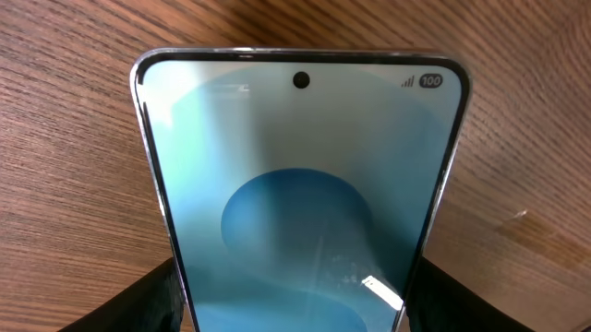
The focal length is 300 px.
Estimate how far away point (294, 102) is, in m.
0.061
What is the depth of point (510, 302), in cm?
19.8
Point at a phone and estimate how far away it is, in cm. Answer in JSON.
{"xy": [300, 137], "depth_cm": 6.4}
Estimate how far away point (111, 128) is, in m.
0.086
